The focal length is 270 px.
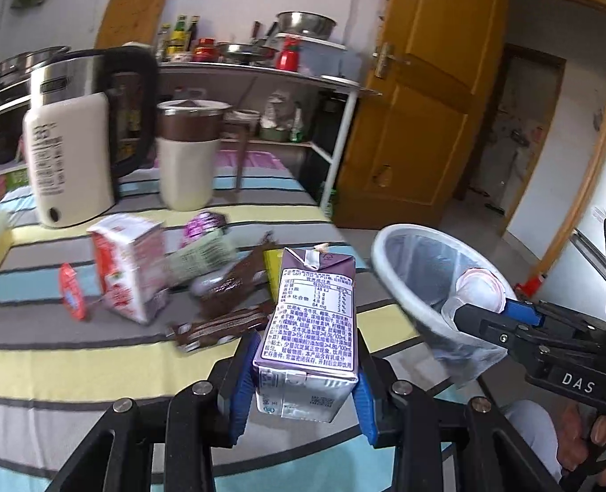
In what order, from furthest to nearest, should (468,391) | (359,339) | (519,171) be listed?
(519,171)
(468,391)
(359,339)

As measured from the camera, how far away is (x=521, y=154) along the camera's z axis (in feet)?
8.69

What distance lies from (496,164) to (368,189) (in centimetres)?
261.4

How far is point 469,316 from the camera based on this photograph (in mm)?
144

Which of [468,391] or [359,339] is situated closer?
[359,339]

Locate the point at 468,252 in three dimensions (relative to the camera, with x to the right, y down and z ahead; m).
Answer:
(0.289, 0.008, 0.415)

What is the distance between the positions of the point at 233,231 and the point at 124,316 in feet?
0.54

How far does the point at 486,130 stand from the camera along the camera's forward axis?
2347 millimetres

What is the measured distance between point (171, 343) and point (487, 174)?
3.65 meters

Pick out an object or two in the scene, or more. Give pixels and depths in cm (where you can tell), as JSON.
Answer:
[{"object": "red carton", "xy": [131, 266], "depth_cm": 15.6}, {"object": "cup", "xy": [480, 289], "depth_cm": 16.7}, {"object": "red lid", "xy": [71, 291], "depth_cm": 15.5}, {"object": "purple drink carton", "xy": [313, 322], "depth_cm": 10.1}, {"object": "jug", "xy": [186, 158], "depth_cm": 29.0}, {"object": "kettle", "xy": [69, 153]}]

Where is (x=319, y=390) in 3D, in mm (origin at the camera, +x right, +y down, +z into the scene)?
(6, 51, 88)

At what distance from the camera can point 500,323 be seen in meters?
0.13

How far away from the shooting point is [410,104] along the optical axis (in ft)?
3.67

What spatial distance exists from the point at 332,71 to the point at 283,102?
10.74 inches

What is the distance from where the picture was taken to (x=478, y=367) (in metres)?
0.25

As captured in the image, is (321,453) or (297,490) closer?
(297,490)

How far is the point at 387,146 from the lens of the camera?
1236 mm

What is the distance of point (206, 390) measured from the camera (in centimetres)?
7.1
